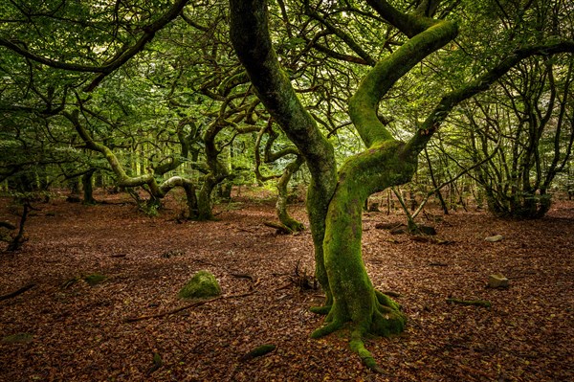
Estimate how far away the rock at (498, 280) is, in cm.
500.4
